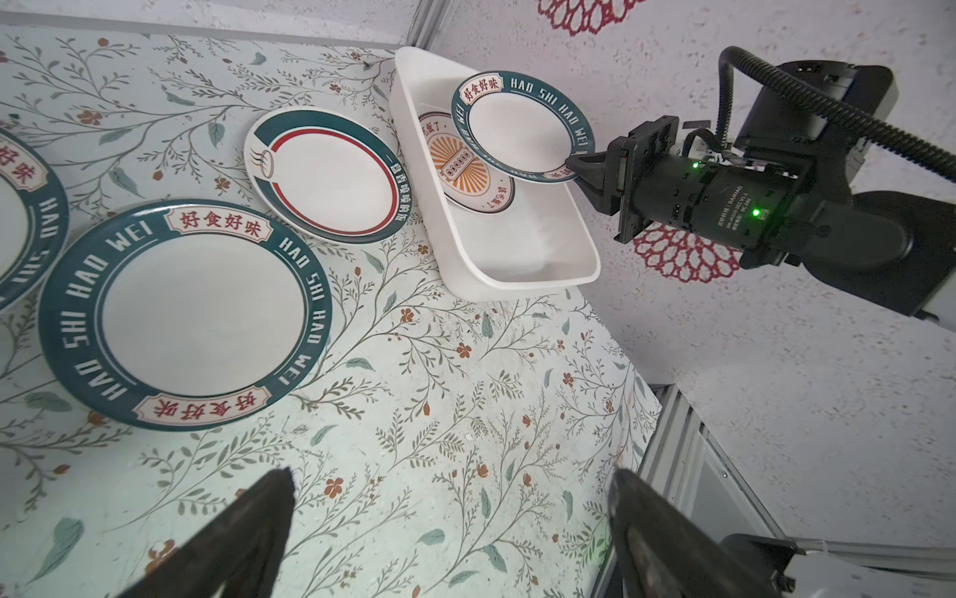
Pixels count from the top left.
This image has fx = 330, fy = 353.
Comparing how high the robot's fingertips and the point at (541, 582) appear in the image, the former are higher.
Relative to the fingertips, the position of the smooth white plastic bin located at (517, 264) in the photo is higher.
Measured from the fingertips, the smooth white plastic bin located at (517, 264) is 15.9 inches away.
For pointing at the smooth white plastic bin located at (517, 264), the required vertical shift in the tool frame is down.
